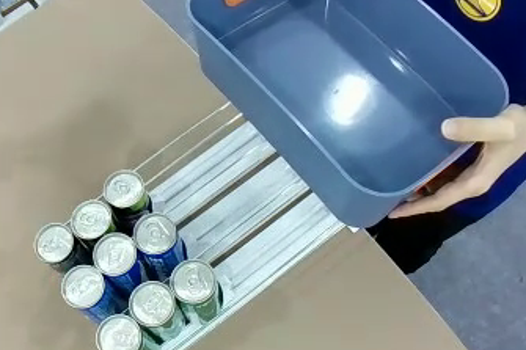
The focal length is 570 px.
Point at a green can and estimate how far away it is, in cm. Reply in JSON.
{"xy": [195, 284], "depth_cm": 62.9}
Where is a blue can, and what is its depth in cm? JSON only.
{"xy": [156, 237], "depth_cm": 65.2}
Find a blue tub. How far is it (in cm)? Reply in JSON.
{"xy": [327, 54], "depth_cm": 59.0}
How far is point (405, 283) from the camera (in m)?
0.74
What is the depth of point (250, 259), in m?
0.77
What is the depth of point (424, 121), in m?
0.55
